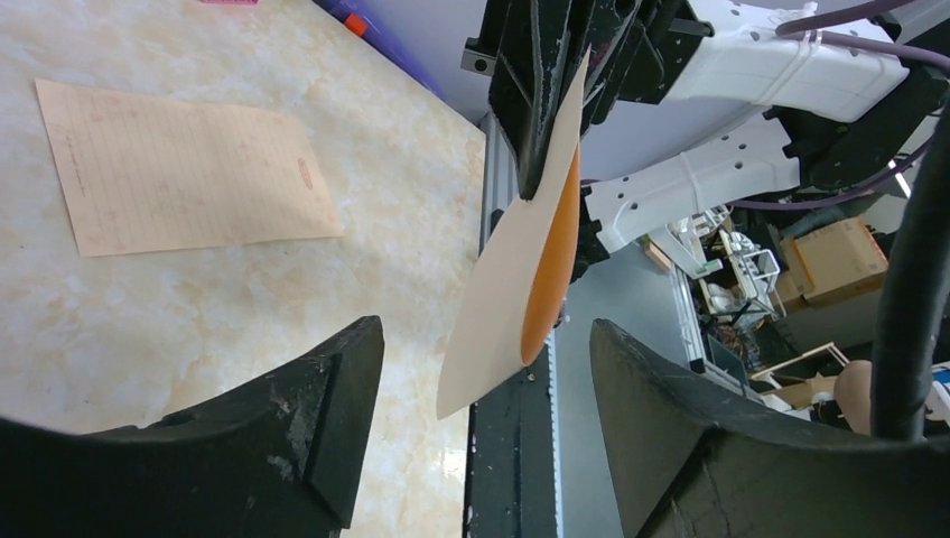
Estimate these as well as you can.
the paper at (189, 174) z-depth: 39.3 cm.
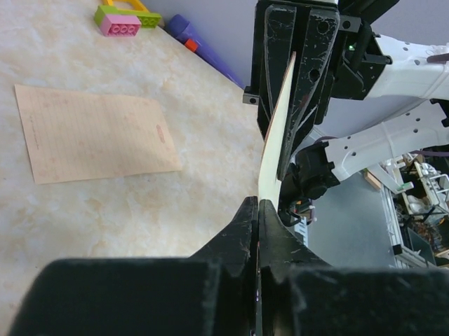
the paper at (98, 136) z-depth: 43.3 cm.
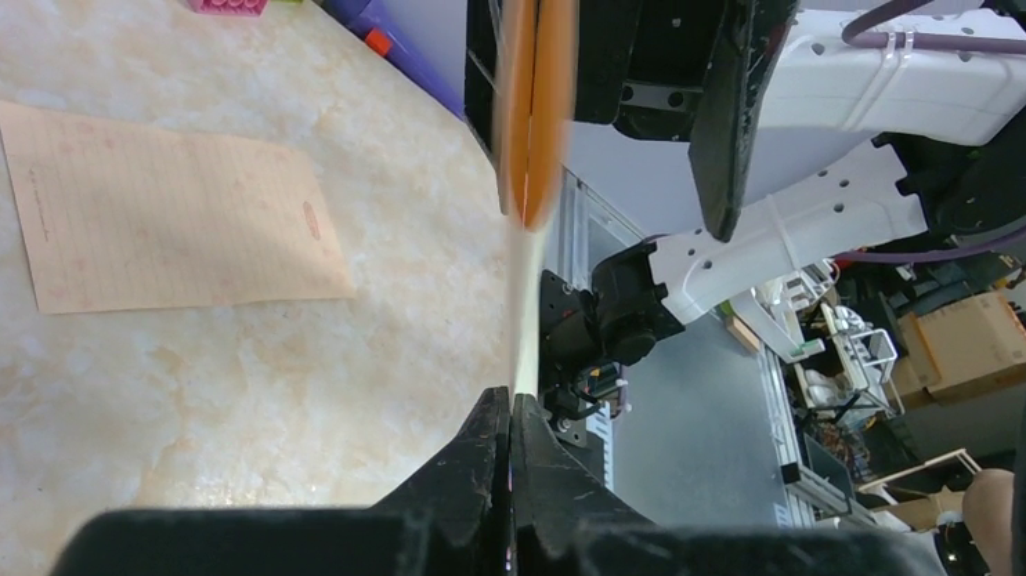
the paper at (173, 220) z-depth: 40.1 cm.
